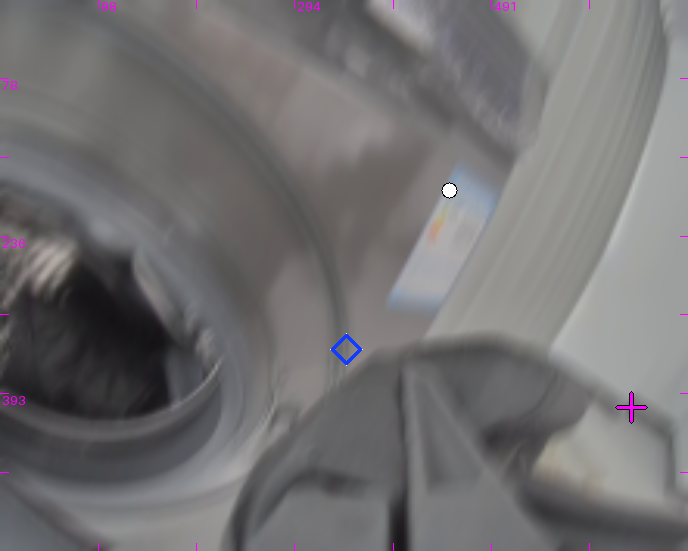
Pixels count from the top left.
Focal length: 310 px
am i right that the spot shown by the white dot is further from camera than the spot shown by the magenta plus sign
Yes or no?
no
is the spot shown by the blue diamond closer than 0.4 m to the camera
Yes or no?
yes
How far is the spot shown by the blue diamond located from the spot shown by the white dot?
About 0.142 m apart.
